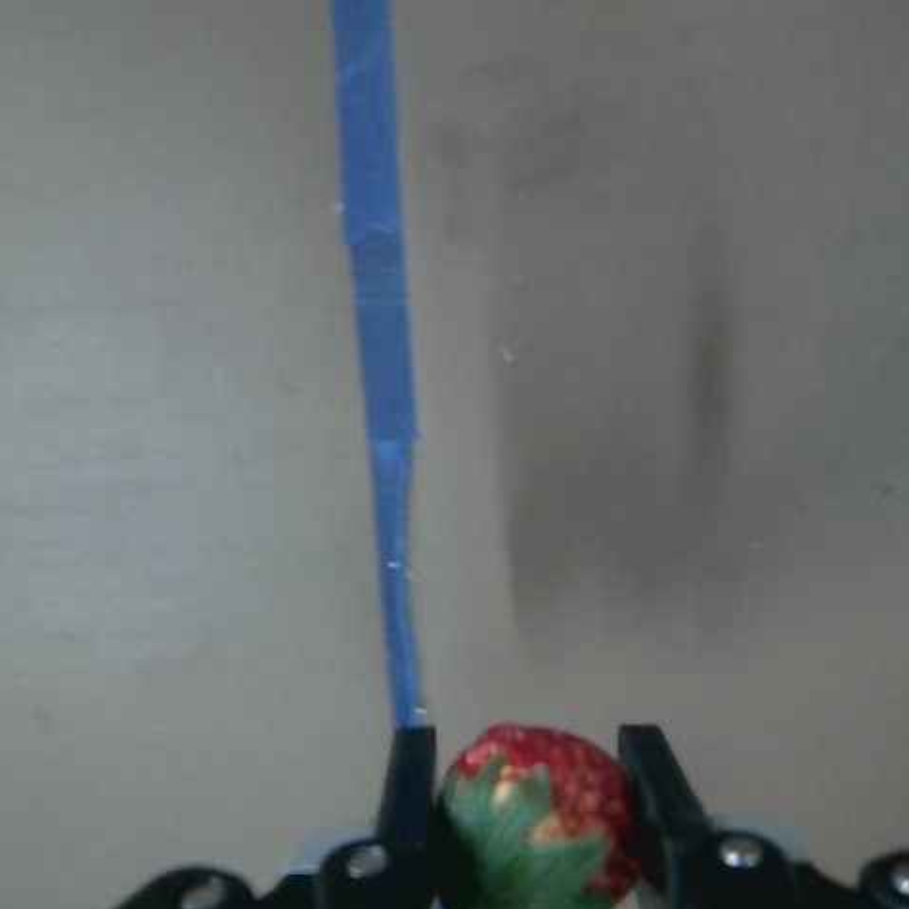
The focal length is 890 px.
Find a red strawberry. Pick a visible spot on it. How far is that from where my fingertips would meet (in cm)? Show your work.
Where the fingertips would meet: at (527, 782), depth ≈ 16.0 cm
Red strawberry: at (536, 804), depth ≈ 12.3 cm
Ahead = object depth - fingertip depth = 12.3 - 16.0 = -3.7 cm
Right of the fingertips ≈ -0.2 cm
Down from the fingertips ≈ -1.0 cm
Distance = √(ahead² + right² + down²) = √((-3.7)² + (-0.2)² + (-1.0)²) = 3.8 cm
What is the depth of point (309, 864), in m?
0.198
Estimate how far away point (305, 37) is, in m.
0.151
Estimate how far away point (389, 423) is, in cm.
17.4
